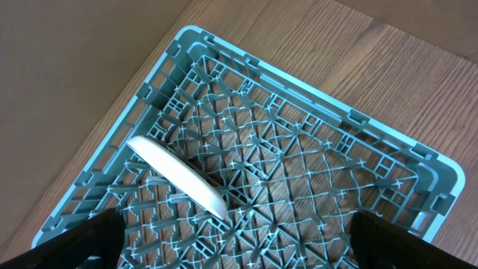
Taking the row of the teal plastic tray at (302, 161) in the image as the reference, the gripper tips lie below it.
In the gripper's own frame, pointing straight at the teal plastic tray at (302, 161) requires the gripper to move down.
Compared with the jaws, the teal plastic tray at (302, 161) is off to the right.
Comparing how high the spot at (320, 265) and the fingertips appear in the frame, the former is lower.
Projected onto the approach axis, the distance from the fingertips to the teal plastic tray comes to 12 inches.
